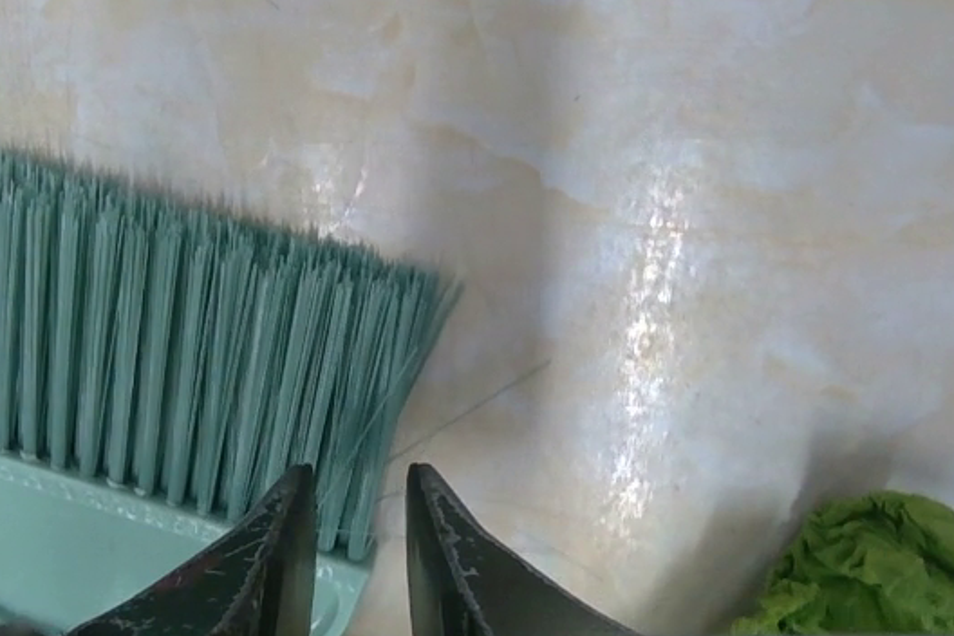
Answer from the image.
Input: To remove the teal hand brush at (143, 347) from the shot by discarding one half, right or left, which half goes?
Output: Left
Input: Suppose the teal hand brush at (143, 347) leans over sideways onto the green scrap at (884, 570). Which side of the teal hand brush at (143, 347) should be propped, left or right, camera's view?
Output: Right
